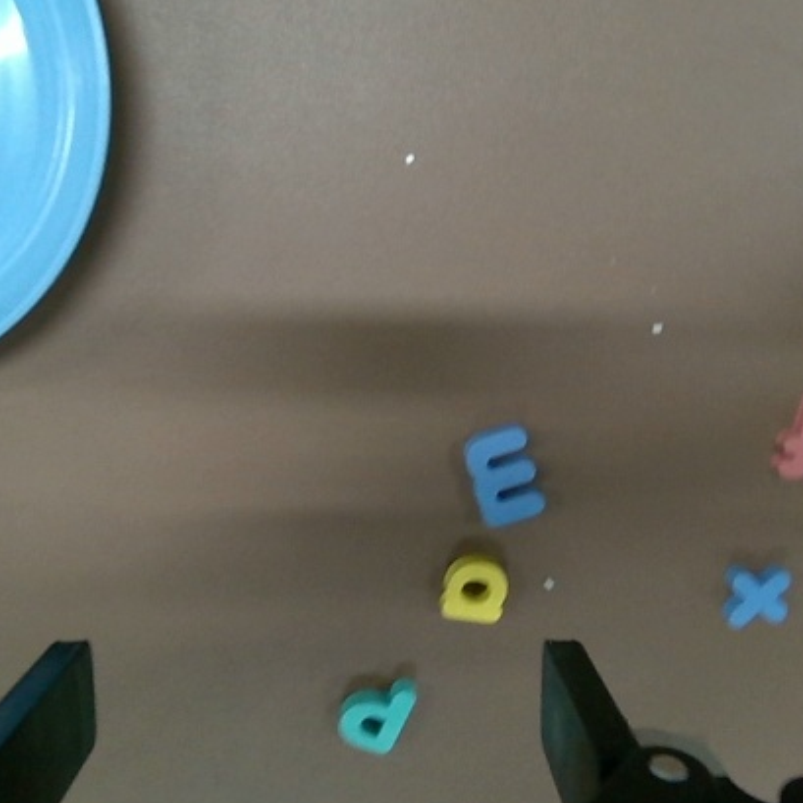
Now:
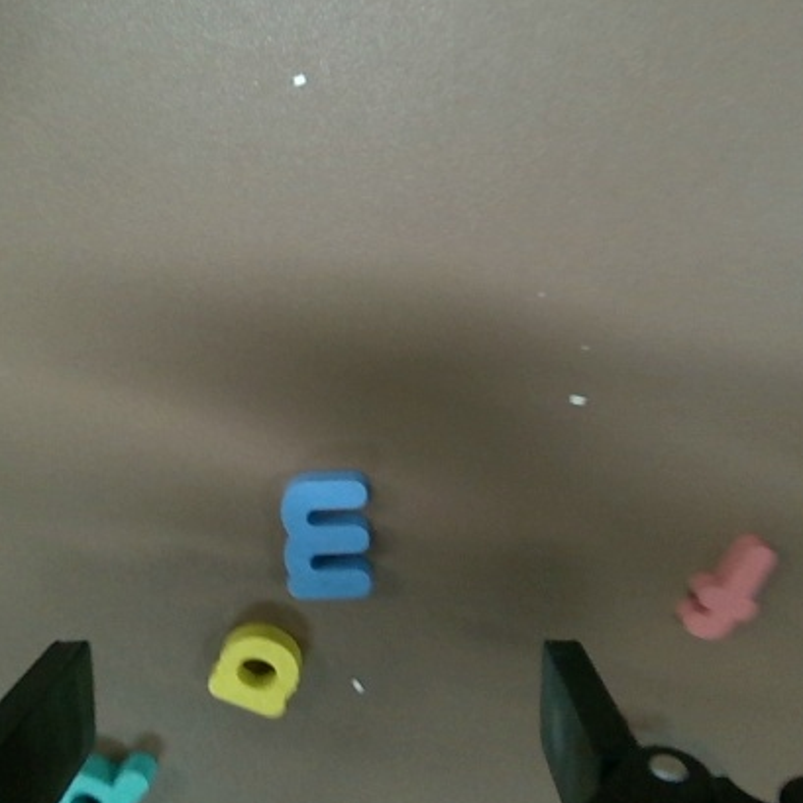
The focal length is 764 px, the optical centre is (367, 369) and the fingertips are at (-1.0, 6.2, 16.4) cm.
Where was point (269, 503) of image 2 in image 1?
[457, 461]
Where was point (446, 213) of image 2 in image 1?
[532, 221]
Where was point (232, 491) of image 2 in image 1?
[427, 458]
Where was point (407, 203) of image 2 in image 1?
[503, 222]
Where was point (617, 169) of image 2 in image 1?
[644, 158]
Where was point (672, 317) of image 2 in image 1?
[709, 251]
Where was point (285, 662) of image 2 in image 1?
[495, 579]
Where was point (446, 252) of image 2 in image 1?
[539, 249]
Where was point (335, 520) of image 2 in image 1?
[507, 462]
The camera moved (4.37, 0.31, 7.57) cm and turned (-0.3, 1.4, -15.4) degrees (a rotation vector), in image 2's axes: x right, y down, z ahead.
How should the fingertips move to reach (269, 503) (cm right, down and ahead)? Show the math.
Match in image 1: (457, 461)
Lens distortion: small
With the camera's turn undone = (457, 461) rotated by (0.3, -1.4, 15.4) degrees = (411, 475)
Shift in x = 411 - 269 = 142 px
Pixels from centre = 411 - 367 = 44 px
Depth = (focal length * move right - pixels from centre * move ahead) / shift = (764 * 4.37 - 44 * 7.57) / 142 = (3338.68 - 333.08) / 142 = 3005.6 / 142 = 21.2 cm
Right of the camera = (x - centre x) * depth / focal length = (269 - 367) * 21.2 / 764 = -2.7 cm
Down from the camera = (y - centre y) * depth / focal length = (503 - 369) * 21.2 / 764 = 3.7 cm
From the fingertips = (right, down, depth) - fingertips = (-2.7, 3.7, 21.2) - (-1.0, 6.2, 16.4) = (-1.7, -2.5, 4.8) cm
Would closing now pinch that exact spot? no
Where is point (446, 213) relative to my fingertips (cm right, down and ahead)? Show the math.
Match in image 1: (532, 221)
Lens distortion: small
With the camera's turn undone = (532, 221) rotated by (0.3, -1.4, 15.4) degrees = (547, 264)
Shift in x = 547 - 446 = 101 px
Pixels from centre = 547 - 367 = 180 px
Depth = (focal length * move right - pixels from centre * move ahead) / shift = (764 * 4.37 - 180 * 7.57) / 101 = (3338.68 - 1362.6) / 101 = 1976.08 / 101 = 19.6 cm
Right of the camera = (x - centre x) * depth / focal length = (446 - 367) * 19.6 / 764 = 2.0 cm
Down from the camera = (y - centre y) * depth / focal length = (213 - 369) * 19.6 / 764 = -4.0 cm
From the fingertips = (right, down, depth) - fingertips = (2.0, -4.0, 19.6) - (-1.0, 6.2, 16.4) = (3.0, -10.2, 3.2) cm
Would closing now pinch that exact spot? no
